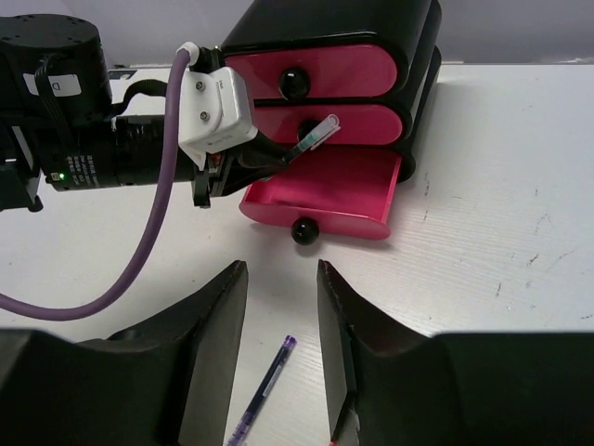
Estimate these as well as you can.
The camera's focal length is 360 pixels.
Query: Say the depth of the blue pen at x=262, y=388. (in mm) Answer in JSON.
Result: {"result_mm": 332}
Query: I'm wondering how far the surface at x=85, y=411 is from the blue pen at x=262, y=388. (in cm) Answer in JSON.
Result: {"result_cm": 31}
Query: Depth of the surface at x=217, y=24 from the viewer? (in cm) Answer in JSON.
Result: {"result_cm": 68}
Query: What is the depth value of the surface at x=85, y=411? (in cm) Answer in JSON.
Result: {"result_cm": 4}
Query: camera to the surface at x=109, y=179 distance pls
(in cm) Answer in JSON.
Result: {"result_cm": 27}
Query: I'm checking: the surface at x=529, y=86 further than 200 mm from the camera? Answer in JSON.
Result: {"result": true}
